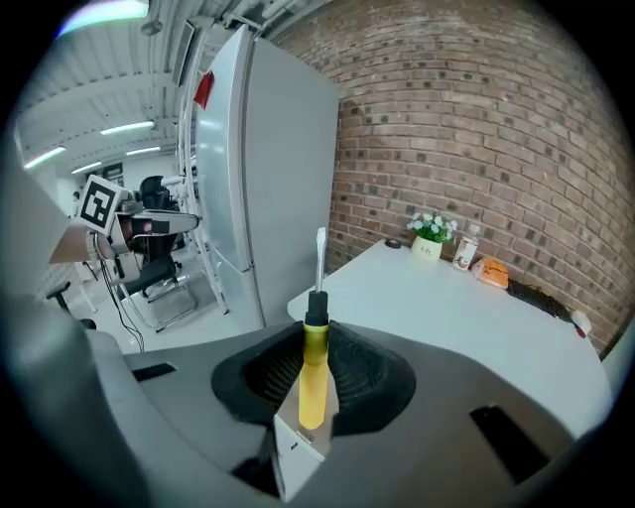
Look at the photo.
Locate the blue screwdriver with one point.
I don't see any blue screwdriver in this image.
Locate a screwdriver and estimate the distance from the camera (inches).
[313, 382], 3.9 in
